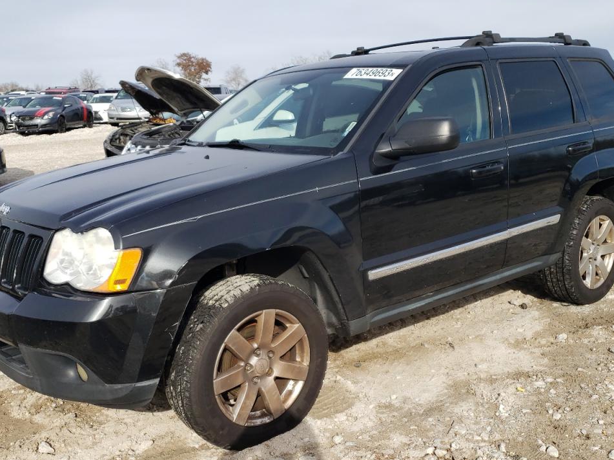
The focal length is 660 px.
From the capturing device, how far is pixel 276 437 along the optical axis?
3.23 m

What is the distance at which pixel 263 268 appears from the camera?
3.33 metres

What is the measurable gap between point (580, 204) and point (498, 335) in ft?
3.54

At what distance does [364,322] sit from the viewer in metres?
3.51

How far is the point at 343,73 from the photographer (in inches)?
159

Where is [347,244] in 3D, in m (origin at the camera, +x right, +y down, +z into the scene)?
(0.20, 0.07, 3.31)

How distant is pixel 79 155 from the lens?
56.6 feet

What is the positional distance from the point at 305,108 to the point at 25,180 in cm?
165

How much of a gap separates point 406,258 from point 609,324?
6.27 feet

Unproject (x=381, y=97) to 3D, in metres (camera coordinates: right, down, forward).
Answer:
(0.40, -0.71, 3.63)

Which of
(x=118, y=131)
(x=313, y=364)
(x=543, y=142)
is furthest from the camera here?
(x=118, y=131)

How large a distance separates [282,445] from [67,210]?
4.91ft

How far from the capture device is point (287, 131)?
3.86m

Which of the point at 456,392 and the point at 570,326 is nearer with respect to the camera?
the point at 456,392

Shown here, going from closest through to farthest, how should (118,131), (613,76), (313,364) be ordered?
(313,364) → (613,76) → (118,131)

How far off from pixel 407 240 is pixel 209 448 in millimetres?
1477

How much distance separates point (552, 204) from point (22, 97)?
2966 cm

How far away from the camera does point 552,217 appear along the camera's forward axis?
14.4ft

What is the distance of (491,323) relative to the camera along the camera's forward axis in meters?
4.70

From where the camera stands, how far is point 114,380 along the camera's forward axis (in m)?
2.76

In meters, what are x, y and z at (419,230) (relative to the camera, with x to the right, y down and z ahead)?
(0.61, 0.00, 3.64)

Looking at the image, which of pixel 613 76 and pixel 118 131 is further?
pixel 118 131

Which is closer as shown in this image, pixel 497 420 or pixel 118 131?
pixel 497 420
